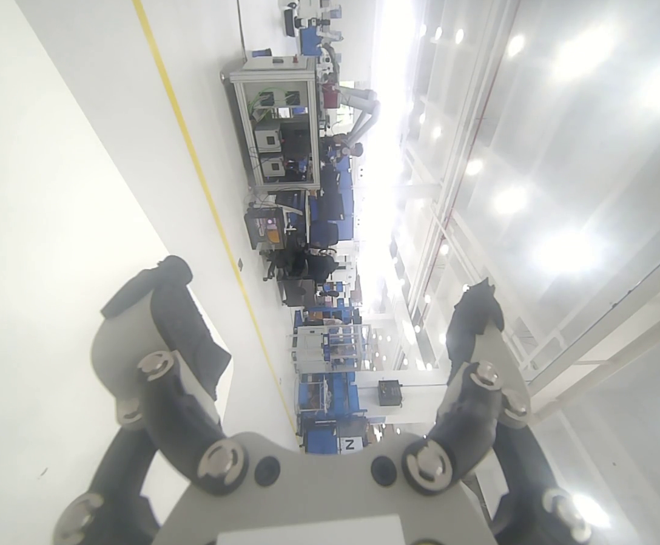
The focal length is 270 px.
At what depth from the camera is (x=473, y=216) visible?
275.91 inches

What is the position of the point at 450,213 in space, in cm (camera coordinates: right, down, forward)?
(341.6, -164.2, 768.1)

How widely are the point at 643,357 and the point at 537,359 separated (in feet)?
6.176

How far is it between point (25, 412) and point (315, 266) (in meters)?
4.347

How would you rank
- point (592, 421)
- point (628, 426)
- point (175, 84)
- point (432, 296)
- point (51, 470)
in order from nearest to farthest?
point (51, 470) → point (175, 84) → point (628, 426) → point (592, 421) → point (432, 296)

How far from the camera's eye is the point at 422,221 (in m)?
8.186

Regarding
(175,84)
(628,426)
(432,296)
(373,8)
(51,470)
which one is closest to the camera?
(51,470)

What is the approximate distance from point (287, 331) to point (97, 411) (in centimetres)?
554.6

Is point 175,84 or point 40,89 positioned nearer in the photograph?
point 40,89

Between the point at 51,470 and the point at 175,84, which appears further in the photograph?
the point at 175,84

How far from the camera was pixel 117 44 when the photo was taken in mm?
1396

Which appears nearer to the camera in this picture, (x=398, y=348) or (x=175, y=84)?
(x=175, y=84)

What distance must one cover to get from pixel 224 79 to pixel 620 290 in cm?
607.0

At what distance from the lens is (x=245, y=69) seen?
2.862 metres

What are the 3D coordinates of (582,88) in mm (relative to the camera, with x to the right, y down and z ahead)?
(3996, -2890, 4316)

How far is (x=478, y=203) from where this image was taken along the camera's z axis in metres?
6.744

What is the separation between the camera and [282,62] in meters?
2.976

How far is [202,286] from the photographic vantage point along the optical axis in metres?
2.161

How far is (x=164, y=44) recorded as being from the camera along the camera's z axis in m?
1.786

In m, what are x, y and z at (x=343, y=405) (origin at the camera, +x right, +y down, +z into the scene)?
(0.320, 3.127, 6.248)

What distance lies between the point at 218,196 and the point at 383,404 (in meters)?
5.764

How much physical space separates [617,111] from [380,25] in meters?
5.070

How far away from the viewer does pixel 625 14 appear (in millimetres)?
3728
